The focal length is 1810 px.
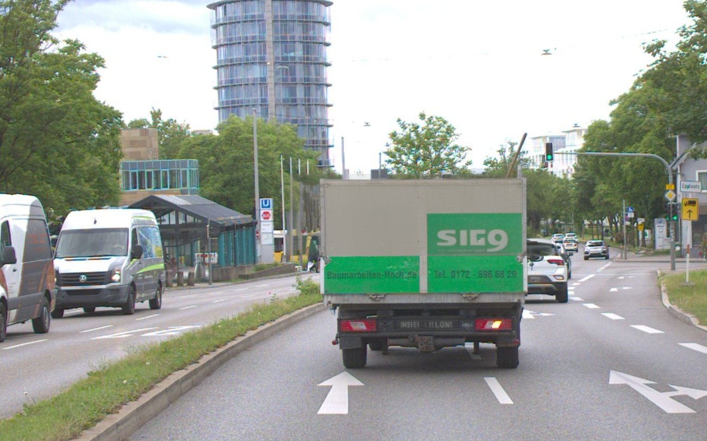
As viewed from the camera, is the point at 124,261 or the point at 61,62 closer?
the point at 124,261

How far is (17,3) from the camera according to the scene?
72592mm

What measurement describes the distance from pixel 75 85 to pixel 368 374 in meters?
57.7

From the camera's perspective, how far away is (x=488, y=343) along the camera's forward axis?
65.0 feet

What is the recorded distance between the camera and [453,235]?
18553 mm

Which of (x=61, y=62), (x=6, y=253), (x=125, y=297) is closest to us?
(x=6, y=253)

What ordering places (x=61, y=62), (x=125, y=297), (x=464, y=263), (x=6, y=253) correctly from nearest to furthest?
(x=464, y=263) < (x=6, y=253) < (x=125, y=297) < (x=61, y=62)

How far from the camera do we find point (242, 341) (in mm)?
23323

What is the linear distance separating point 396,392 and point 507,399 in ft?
4.08

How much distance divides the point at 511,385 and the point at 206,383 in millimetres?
3057

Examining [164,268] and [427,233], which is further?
[164,268]

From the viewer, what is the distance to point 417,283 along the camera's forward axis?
61.0 ft

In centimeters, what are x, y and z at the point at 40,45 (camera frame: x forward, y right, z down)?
(7651, -1315, -735)

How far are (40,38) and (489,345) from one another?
2223 inches

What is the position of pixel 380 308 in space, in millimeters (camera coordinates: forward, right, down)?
(18903, 286, 908)

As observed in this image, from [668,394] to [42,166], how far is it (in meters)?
64.7

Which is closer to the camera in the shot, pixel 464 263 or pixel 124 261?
pixel 464 263

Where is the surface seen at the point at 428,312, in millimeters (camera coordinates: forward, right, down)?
(19047, 782, 966)

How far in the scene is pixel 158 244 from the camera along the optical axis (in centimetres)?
4387

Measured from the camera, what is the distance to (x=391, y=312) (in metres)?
19.1

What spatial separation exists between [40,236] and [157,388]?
17384mm

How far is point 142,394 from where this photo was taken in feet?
49.6

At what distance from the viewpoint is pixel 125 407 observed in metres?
14.0
